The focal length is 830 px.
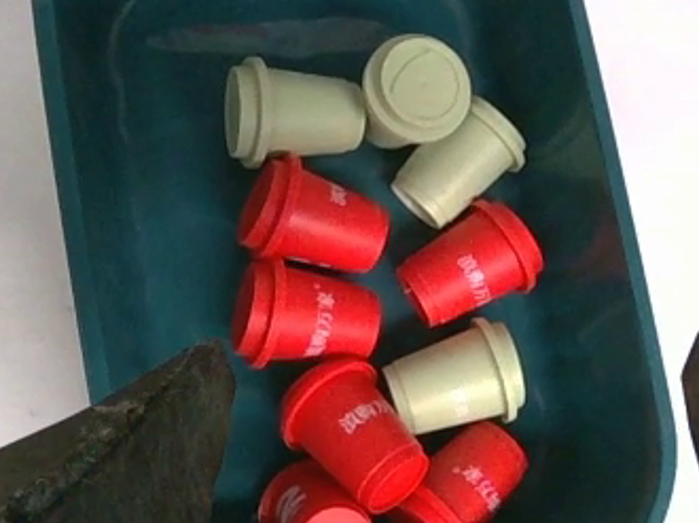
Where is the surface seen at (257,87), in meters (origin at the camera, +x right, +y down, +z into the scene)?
(-0.029, -0.055, 0.265)

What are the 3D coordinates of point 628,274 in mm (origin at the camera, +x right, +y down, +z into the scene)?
(87, 4, 252)

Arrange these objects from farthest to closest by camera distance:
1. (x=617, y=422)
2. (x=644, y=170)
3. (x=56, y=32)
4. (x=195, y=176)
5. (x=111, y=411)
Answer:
(x=644, y=170) > (x=195, y=176) > (x=617, y=422) > (x=56, y=32) > (x=111, y=411)

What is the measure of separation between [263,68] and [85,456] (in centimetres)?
18.9

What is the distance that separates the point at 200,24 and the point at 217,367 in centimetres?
18.4

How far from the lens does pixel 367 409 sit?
0.259 m

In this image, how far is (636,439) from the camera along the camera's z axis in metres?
0.259

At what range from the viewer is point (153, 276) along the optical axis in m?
0.283

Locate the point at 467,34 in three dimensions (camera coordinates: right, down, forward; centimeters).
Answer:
(4.5, -8.7, 31.3)

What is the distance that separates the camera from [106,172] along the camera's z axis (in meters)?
0.269

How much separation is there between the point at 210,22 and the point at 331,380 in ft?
0.439

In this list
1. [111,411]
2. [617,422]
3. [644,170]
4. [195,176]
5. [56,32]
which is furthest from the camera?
[644,170]

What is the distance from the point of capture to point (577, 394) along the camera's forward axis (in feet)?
0.949

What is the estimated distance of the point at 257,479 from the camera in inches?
11.17

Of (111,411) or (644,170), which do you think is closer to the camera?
(111,411)

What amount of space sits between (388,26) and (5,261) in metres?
0.158

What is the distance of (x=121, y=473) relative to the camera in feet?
0.338

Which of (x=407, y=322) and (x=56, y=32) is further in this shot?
(x=407, y=322)

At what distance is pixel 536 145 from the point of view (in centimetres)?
29.0

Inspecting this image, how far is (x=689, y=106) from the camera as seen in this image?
337 mm

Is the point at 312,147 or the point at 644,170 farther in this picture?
the point at 644,170

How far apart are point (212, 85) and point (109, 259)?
0.080 metres

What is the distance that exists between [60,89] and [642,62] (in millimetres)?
231
